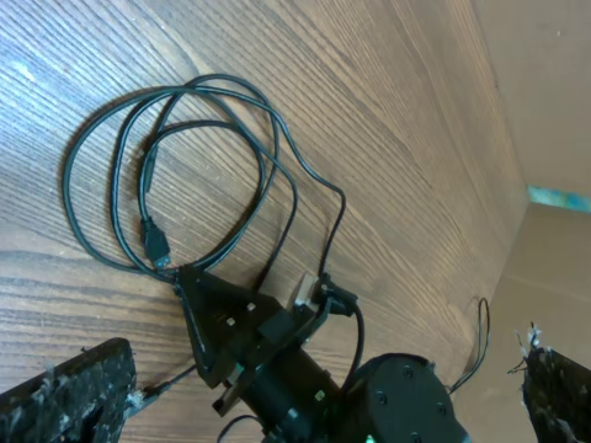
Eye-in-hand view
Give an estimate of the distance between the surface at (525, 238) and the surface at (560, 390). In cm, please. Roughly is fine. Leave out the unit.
103

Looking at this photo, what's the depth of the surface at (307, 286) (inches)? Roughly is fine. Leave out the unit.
14

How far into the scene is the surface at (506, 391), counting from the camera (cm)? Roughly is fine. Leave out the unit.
84

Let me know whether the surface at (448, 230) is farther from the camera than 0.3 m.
Yes

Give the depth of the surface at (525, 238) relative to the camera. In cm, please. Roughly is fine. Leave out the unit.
96

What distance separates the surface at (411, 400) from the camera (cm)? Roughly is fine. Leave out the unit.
22

